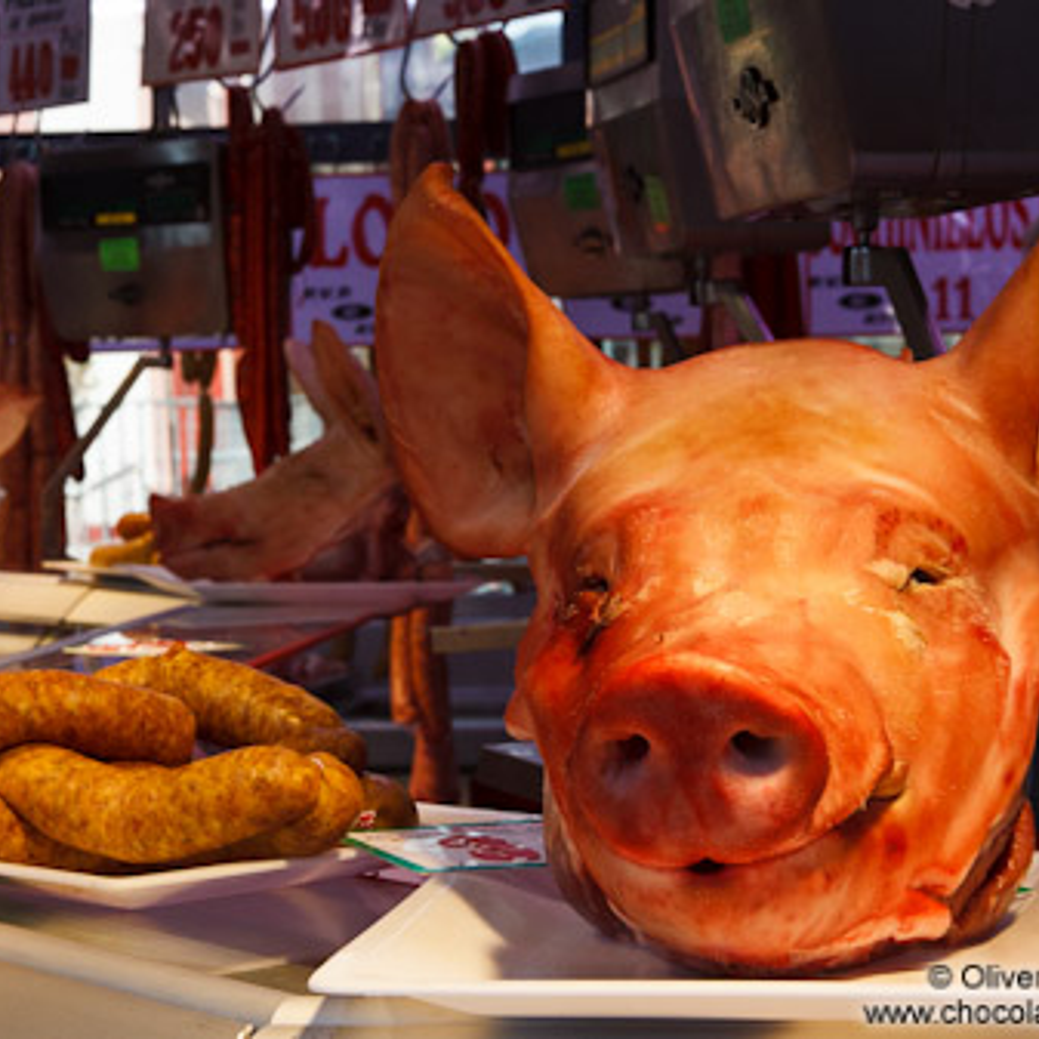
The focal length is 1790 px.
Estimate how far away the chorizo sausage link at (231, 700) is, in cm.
162.9
